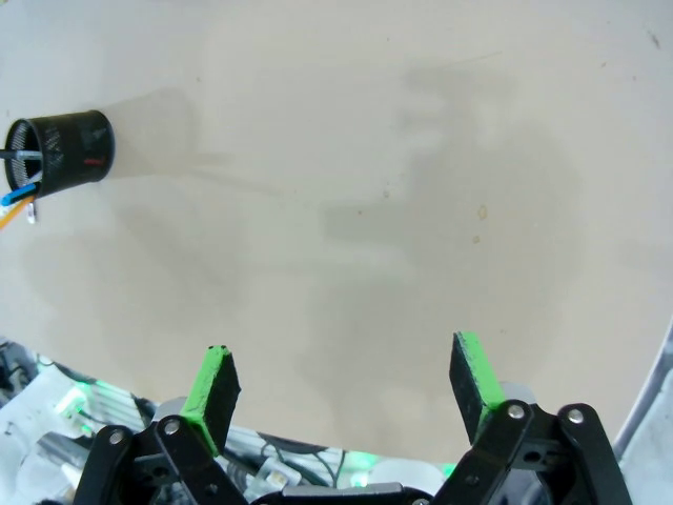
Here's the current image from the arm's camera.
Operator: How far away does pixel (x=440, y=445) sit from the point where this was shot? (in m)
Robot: 0.378 metres
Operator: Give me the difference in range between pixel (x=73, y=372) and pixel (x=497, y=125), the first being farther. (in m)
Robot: 0.443 metres
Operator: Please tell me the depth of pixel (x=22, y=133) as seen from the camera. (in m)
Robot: 0.257 metres
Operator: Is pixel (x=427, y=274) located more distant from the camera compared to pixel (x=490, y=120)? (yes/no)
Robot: yes
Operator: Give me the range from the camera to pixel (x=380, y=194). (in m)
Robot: 0.299 metres
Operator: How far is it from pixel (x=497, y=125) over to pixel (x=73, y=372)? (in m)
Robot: 0.931 metres
